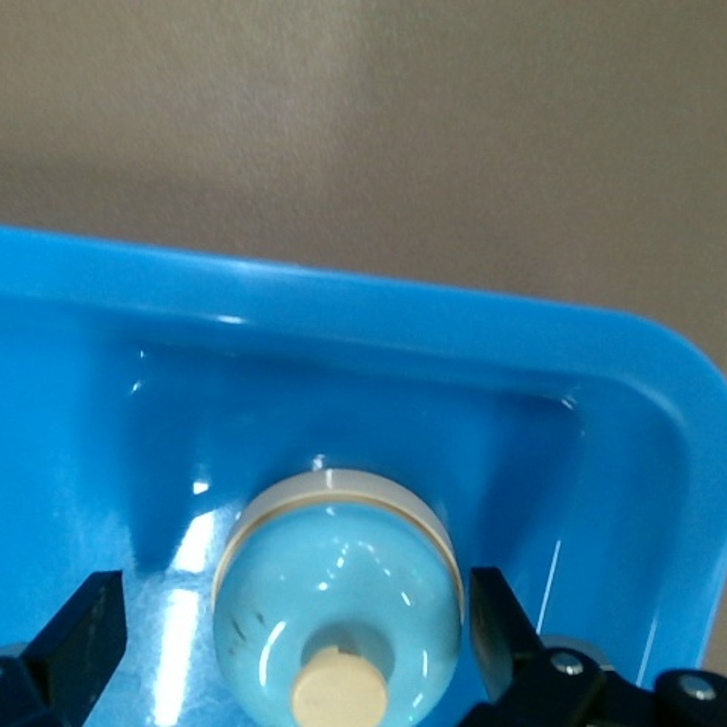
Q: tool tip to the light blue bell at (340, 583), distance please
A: ~4.8cm
